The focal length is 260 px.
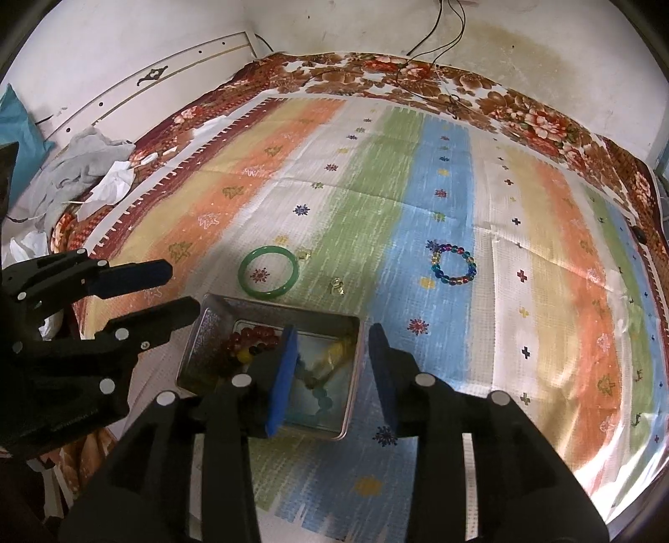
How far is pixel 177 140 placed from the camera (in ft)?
1.761

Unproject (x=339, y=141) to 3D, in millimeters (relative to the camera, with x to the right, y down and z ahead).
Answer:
(10, -262, 475)

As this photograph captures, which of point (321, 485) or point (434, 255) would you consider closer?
point (321, 485)

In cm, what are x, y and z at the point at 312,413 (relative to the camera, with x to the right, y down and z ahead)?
(-2.0, 13.1, 21.0)

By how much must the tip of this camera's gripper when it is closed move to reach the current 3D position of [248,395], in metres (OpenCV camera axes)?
(-0.029, 0.004, -0.057)

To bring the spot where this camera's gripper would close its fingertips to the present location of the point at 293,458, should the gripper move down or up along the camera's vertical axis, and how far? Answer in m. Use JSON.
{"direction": "down", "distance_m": 0.117}

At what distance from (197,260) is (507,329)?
400 mm

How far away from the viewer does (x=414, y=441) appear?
0.598 feet

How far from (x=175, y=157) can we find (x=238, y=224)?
34.9 centimetres

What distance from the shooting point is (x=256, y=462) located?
6.35 inches

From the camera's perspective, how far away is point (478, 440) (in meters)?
0.059

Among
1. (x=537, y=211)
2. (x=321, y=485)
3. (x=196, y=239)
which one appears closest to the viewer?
(x=321, y=485)

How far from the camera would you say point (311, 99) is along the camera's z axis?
2.081 feet

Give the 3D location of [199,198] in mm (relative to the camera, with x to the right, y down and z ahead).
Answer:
(-233, -125, 388)

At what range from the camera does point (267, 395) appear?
0.242ft

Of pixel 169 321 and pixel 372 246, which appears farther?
pixel 372 246

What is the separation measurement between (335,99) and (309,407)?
0.746 m

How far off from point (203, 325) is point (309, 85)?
33.78 inches

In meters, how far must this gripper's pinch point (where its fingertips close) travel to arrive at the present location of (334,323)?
0.071

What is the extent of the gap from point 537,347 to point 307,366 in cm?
27.1

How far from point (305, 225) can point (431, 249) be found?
17.2 centimetres

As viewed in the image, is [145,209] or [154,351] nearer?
[154,351]

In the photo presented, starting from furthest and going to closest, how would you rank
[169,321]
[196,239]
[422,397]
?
[196,239], [169,321], [422,397]

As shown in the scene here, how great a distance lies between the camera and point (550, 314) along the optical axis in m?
0.253

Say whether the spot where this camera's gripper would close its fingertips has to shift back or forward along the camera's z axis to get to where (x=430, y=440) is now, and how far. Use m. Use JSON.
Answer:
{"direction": "back", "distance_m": 0.076}

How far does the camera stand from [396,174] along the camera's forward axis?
410mm

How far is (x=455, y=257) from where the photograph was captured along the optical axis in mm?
309
